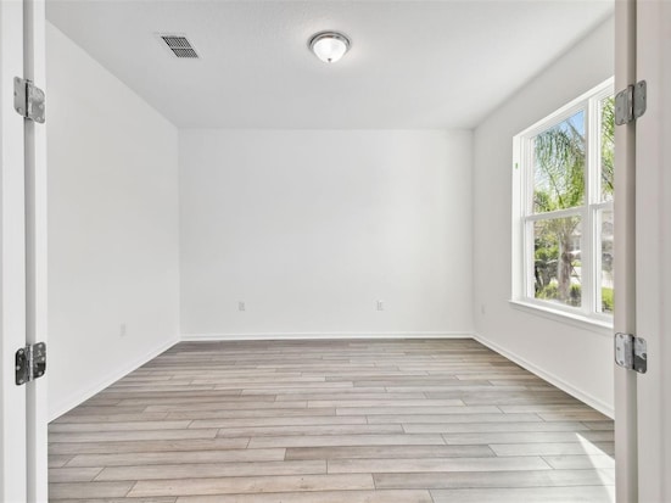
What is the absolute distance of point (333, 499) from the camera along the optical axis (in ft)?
5.10

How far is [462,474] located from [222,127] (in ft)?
13.9

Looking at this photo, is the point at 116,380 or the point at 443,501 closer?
the point at 443,501

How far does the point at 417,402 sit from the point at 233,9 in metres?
3.03

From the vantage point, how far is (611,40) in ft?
7.38

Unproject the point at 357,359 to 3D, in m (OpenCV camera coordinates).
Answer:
(0.23, 1.14, 3.50)

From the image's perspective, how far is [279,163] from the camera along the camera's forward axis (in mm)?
4325

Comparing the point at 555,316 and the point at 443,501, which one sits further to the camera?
the point at 555,316

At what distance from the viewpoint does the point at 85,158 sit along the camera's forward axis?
8.59ft

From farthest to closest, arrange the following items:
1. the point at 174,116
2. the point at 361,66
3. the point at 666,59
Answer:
1. the point at 174,116
2. the point at 361,66
3. the point at 666,59

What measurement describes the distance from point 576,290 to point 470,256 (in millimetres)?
1643

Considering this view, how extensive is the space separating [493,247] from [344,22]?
9.35 ft

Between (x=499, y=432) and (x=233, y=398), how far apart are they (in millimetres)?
1910

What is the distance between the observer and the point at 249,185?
432cm

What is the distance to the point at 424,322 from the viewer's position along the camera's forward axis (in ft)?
14.4

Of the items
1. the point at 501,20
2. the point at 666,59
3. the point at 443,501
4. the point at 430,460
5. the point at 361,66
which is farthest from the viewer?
the point at 361,66

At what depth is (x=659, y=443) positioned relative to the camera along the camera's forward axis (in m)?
0.72

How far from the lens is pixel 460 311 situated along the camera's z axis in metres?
4.40

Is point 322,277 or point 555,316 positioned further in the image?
point 322,277

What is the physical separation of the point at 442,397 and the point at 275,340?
2.29m

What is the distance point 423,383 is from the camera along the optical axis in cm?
291

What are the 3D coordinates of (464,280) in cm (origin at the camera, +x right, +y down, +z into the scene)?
(170, 38, 440)

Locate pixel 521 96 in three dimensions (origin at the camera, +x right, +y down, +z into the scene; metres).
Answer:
(1.82, -1.51, 3.27)
